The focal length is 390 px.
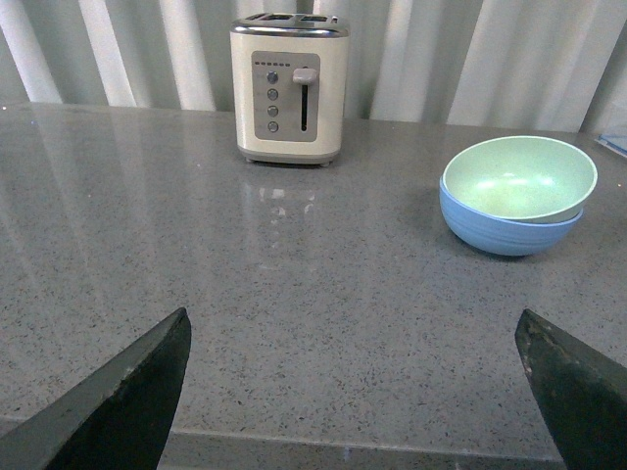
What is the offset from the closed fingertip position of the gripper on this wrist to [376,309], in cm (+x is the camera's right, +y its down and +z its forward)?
(4.3, 3.5, 21.9)

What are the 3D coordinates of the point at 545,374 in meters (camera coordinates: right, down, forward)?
(0.053, 0.031, 0.089)

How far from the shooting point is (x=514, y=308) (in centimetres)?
32.8

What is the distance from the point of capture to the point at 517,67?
73.0 centimetres

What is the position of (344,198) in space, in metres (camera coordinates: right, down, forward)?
(0.039, -0.053, 0.491)

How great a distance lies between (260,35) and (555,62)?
589 millimetres

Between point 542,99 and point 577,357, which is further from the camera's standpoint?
point 542,99

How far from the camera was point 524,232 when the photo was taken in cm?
34.3

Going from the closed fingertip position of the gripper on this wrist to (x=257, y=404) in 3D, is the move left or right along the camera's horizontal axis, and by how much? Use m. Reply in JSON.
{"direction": "left", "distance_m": 0.044}

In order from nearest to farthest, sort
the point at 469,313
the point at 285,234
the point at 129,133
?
the point at 469,313
the point at 285,234
the point at 129,133

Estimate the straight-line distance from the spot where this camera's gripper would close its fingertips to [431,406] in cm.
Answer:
18.2

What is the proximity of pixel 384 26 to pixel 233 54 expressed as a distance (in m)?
0.350

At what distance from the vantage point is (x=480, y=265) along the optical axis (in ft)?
1.238

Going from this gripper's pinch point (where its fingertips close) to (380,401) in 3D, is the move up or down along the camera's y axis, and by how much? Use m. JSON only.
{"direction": "down", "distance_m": 0.082}

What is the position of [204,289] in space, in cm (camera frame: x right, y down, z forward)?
(-9.4, 4.2, 33.6)

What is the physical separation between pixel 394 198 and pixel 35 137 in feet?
1.978

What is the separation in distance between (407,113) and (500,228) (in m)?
0.500

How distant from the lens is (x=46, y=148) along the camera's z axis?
610 millimetres

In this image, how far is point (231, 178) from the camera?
0.532m

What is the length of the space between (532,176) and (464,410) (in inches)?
11.47

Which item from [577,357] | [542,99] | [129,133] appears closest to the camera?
[577,357]

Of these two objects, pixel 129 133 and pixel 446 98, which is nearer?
pixel 129 133

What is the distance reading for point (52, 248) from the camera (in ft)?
1.248

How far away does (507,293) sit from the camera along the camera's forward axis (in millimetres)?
345

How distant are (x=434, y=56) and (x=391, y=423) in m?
0.694

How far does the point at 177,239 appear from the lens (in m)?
0.401

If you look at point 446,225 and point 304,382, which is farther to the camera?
point 446,225
